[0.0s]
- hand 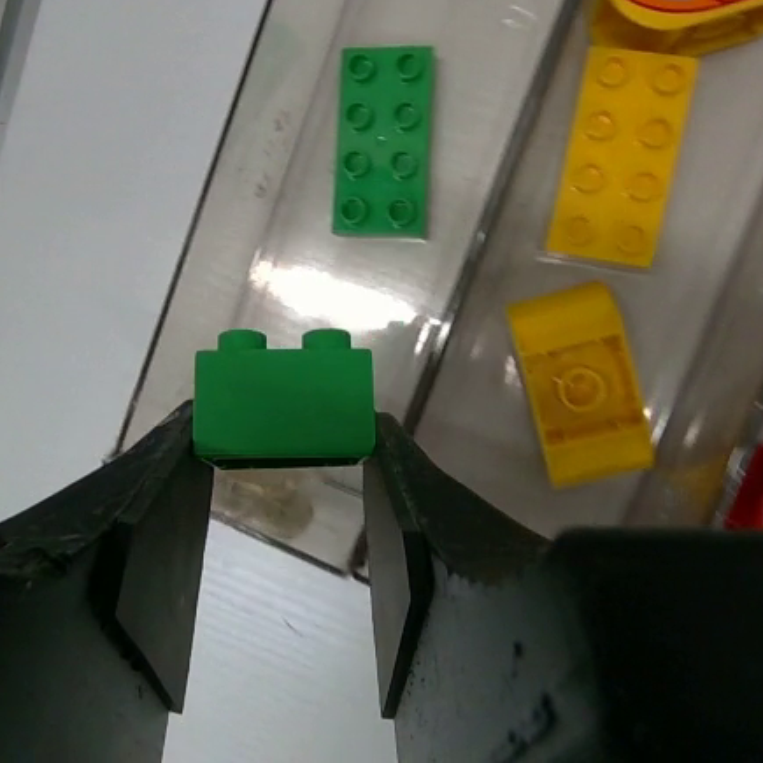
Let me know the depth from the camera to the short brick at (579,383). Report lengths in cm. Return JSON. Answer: {"value_cm": 21.3}
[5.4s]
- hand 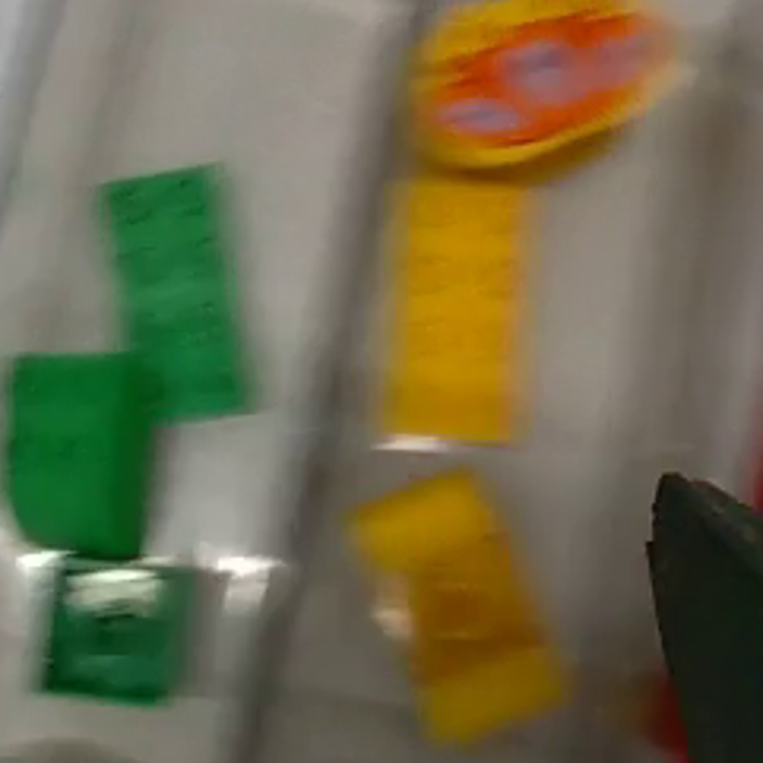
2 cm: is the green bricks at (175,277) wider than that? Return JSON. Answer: {"value": true}
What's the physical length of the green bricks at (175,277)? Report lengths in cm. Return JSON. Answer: {"value_cm": 6.4}
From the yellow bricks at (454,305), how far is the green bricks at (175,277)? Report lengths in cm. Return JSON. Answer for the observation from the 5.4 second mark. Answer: {"value_cm": 7.1}
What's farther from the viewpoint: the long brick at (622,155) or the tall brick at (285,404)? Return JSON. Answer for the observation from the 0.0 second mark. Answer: {"value": "long brick"}
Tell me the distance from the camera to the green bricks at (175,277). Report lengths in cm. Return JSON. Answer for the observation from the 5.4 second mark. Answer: {"value_cm": 31.5}
